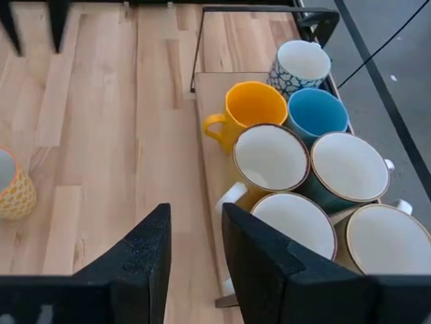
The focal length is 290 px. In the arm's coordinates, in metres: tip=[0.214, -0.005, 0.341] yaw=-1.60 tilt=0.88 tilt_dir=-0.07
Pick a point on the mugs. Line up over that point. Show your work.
Mugs: at (309, 171)
Going straight down, the gripper lands at: (167, 300)
Error right in the picture: about 0.162 m
Error up in the picture: about 0.126 m
Picture right, in the arm's axes = (cos(yaw), sin(yaw)) = (cos(-1.60), sin(-1.60)) = (-0.029, -1.000)
Picture up, in the arm's axes = (-sin(yaw), cos(yaw)) = (1.000, -0.029)
Move = error right * picture right + error up * picture up = 0.162 * (-0.029, -1.000) + 0.126 * (1.000, -0.029) = (0.121, -0.166) m
New position = tip + move = (0.214, -0.005) + (0.121, -0.166) = (0.335, -0.171) m
Length of the move = sqrt(0.121^2 + (-0.166)^2) = 0.205 m
Lined up already (within 0.02 m)? 0.205 >= 0.02, so no
